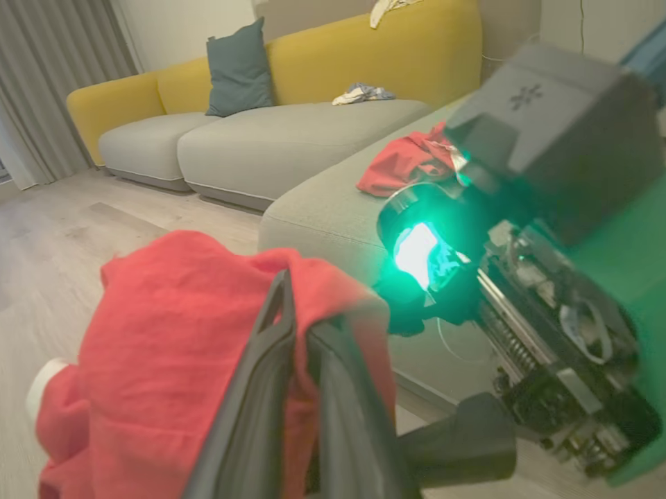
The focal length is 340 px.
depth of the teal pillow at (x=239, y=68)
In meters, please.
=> 1.81 m
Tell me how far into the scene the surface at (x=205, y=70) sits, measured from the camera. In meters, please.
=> 2.13 m
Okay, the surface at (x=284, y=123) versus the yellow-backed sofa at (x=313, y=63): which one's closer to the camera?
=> The surface at (x=284, y=123)
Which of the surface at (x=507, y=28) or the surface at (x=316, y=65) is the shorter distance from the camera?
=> The surface at (x=507, y=28)
